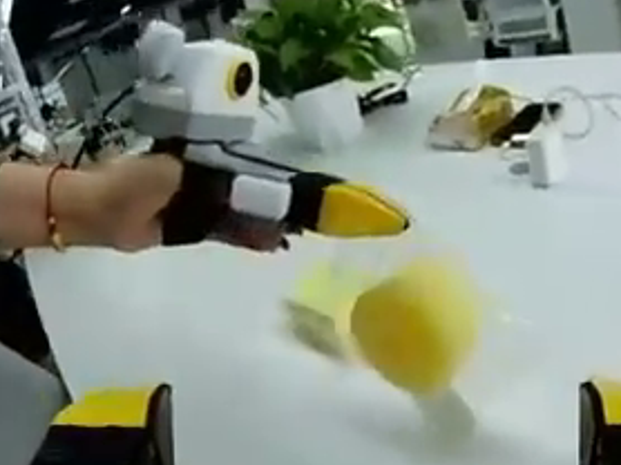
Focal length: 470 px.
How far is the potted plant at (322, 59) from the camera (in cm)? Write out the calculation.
Physical size: about 27.0 cm
Edges: (278, 94), (387, 9)
Apparent size = sqrt((387 - 278)^2 + (94 - 9)^2) = 138 px
Depth = focal length * physical size / apparent size = 470 * 27.0 / 138 = 92.0 cm
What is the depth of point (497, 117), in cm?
73.9
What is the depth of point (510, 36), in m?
3.260
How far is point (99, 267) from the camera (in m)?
0.766
